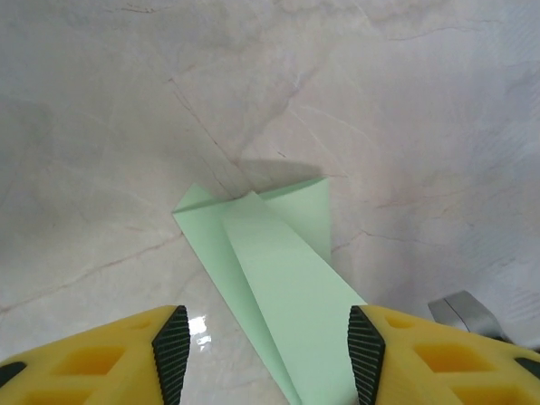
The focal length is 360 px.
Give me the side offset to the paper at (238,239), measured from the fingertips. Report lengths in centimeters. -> 1.2 centimeters to the left.
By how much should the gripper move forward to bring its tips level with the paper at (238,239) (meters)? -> Roughly 0.061 meters.
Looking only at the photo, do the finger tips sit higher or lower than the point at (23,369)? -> Higher.
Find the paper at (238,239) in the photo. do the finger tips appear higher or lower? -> Lower.
